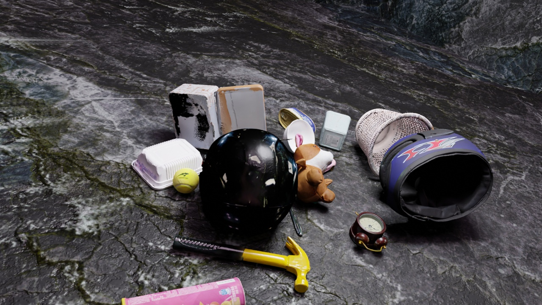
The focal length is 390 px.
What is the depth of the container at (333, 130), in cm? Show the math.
Opposite edges: (339, 113), (329, 148)
Actual span ≈ 12.7 cm
Span in pixels = sqrt((339 - 329)^2 + (148 - 113)^2) = 36 px
Distance from the camera = focal length * actual span / span in pixels = 390 * 12.7 / 36 = 137.6 cm
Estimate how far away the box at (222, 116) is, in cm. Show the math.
Opposite edges: (172, 115), (265, 115)
Actual span ≈ 26.9 cm
Span in pixels = 265 - 172 = 93 px
Distance from the camera = focal length * actual span / span in pixels = 390 * 26.9 / 93 = 112.8 cm
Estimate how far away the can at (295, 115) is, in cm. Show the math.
Opposite edges: (278, 119), (314, 124)
Actual span ≈ 12.8 cm
Span in pixels = sqrt((314 - 278)^2 + (124 - 119)^2) = 36 px
Distance from the camera = focal length * actual span / span in pixels = 390 * 12.8 / 36 = 138.7 cm
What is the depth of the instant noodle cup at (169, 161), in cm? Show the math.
Opposite edges: (140, 175), (196, 149)
Actual span ≈ 16.9 cm
Span in pixels = sqrt((196 - 140)^2 + (175 - 149)^2) = 62 px
Distance from the camera = focal length * actual span / span in pixels = 390 * 16.9 / 62 = 106.3 cm
